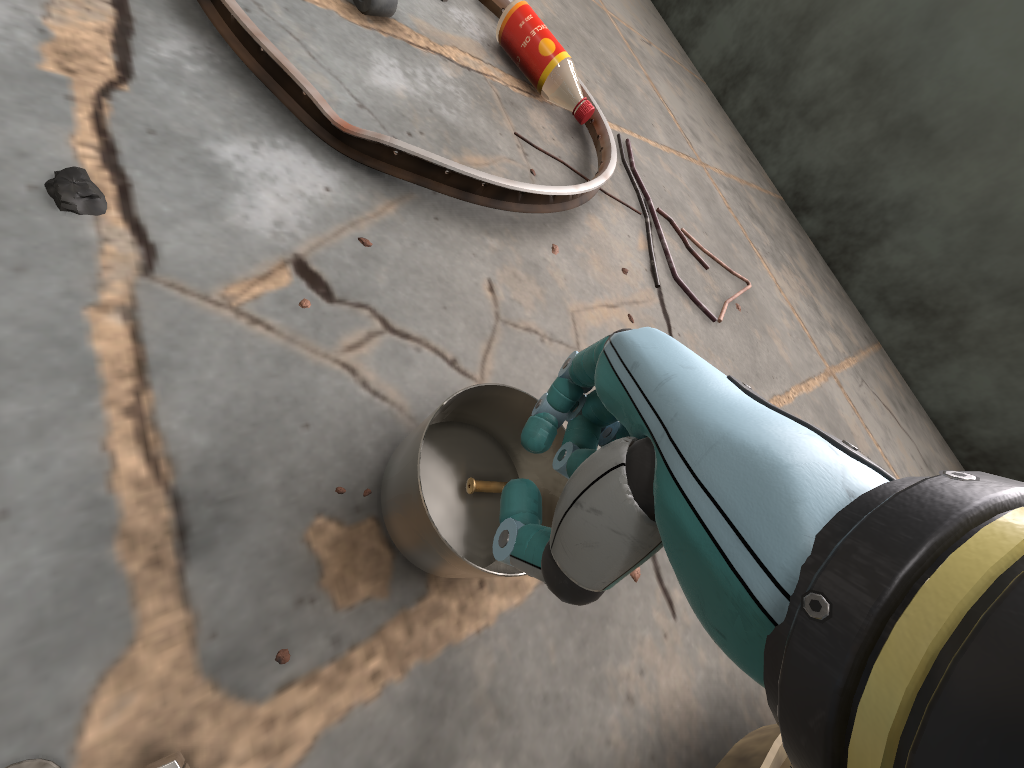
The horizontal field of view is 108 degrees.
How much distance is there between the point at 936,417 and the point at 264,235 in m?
1.72

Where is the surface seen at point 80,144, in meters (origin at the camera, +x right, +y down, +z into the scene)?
(-0.255, -0.142, 0.222)

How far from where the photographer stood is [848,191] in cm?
120.9

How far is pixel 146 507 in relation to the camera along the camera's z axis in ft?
0.57

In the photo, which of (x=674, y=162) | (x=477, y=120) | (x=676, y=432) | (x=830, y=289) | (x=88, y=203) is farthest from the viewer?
(x=830, y=289)

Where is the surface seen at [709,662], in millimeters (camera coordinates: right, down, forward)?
(165, 233, 314)

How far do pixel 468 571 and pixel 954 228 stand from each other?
1628mm

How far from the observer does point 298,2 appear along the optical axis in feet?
1.24

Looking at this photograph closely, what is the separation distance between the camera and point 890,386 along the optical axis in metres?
1.05

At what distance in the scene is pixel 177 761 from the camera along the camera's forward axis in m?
0.14

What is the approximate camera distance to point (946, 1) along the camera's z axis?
1004 mm

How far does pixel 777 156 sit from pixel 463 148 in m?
1.46

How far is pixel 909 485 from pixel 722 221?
0.96 meters

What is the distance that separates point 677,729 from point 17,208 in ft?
1.69

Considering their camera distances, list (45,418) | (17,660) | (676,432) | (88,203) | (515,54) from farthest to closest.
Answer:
(515,54)
(88,203)
(45,418)
(17,660)
(676,432)

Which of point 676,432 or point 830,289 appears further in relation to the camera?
point 830,289

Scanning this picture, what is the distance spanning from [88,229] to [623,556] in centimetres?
31.3

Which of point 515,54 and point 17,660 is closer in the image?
point 17,660

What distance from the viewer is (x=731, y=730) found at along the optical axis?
298 mm

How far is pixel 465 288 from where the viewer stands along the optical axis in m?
0.34

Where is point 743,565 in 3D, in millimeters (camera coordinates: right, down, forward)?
(39, 31, 64)

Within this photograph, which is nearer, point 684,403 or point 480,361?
point 684,403

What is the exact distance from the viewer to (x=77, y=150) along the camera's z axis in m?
0.22
